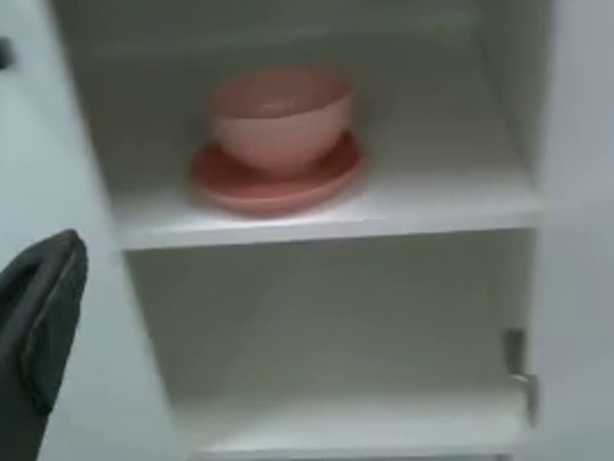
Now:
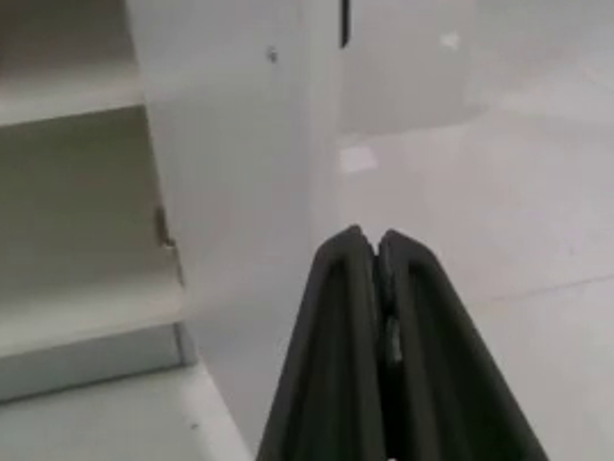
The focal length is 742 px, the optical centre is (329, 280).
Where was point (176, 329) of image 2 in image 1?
[501, 459]
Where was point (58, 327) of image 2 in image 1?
[378, 438]
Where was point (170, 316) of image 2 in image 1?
[502, 446]
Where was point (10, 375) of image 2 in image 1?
out of view
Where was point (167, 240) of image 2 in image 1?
[523, 372]
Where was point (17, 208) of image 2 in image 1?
[340, 291]
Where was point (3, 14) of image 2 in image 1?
[371, 101]
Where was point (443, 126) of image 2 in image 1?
out of view
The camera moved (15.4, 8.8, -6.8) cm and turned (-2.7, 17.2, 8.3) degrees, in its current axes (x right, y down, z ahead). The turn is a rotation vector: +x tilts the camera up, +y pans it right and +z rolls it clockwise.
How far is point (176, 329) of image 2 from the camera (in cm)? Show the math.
Same point in image 1: (501, 459)
Lens distortion: small
With the camera's turn undone = (501, 459) rotated by (2.7, -17.2, -8.3) degrees = (296, 408)
Shift in x = 296 − 176 = 120 px
Pixels from centre = 296 − 329 = -33 px
Depth = (focal length × move right − pixels from centre × move ahead) ÷ shift = (742 × 15.4 − (-33) × (-6.8)) ÷ 120 = (11426.8 − 224.4) ÷ 120 = 11202.4 ÷ 120 = 93.4 cm
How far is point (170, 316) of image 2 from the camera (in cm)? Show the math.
Same point in image 1: (502, 446)
Lens distortion: small
With the camera's turn undone = (502, 446) rotated by (2.7, -17.2, -8.3) degrees = (295, 396)
Shift in x = 295 − 170 = 125 px
Pixels from centre = 295 − 329 = -34 px
Depth = (focal length × move right − pixels from centre × move ahead) ÷ shift = (742 × 15.4 − (-34) × (-6.8)) ÷ 125 = (11426.8 − 231.2) ÷ 125 = 11195.6 ÷ 125 = 89.6 cm
